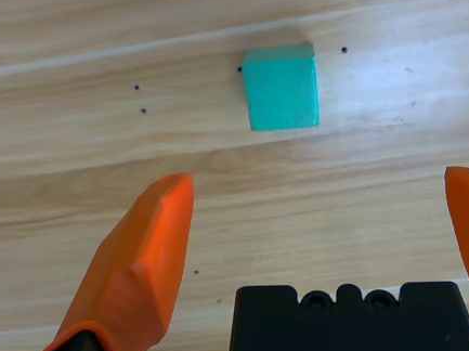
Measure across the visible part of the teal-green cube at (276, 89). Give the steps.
Real size ≈ 3.9 cm
Edge pixels: (246, 92), (317, 85)
Size in the image = √((317 - 246)² + (92 - 85)²) = 71 px
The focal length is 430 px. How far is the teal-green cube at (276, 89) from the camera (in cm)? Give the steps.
Distance from the camera = focal length × real size / size in the image = 430 × 3.9 / 71 = 23.6 cm
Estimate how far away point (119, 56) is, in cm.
27.1
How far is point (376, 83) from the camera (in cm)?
27.6
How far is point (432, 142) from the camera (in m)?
0.29
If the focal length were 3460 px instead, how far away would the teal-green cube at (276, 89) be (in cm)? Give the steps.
Distance from the camera = focal length × real size / size in the image = 3460 × 3.9 / 71 = 190.1 cm
